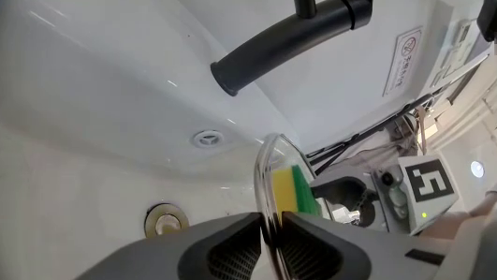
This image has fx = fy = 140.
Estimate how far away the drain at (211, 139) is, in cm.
13.5
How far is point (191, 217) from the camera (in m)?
0.165
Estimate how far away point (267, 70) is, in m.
0.139
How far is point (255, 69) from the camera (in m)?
0.134
